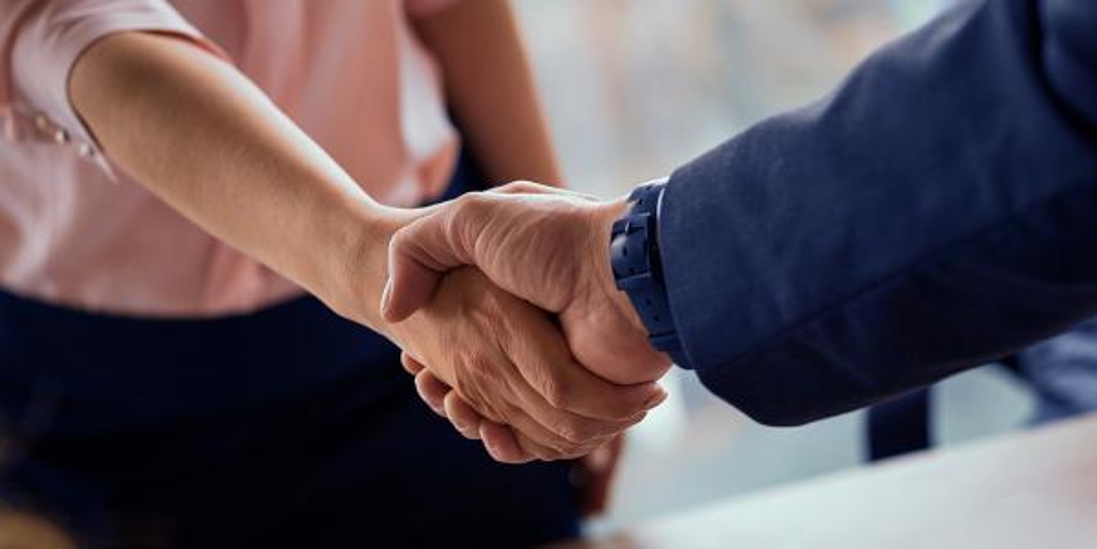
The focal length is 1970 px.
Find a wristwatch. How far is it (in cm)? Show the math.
Position in the image: (644, 268)
Edges: (633, 191), (679, 365)
Size in pixels = √((679 − 633)² + (365 − 191)²) = 180 px
True size ≈ 6.3 cm
Depth = focal length × true size / size in pixels = 1970 × 6.3 / 180 = 69.0 cm
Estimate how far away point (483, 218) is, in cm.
74.5
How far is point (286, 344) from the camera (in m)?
0.959
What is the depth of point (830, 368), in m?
0.655
